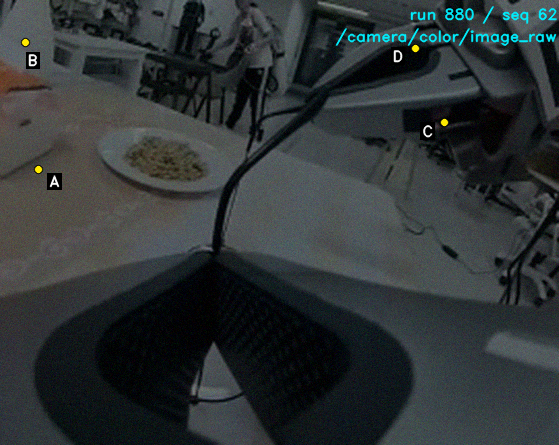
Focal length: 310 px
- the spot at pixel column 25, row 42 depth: 12 inches.
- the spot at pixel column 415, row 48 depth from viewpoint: 7 inches.
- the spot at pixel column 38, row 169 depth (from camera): 9 inches.
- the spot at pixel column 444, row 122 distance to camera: 7 inches.
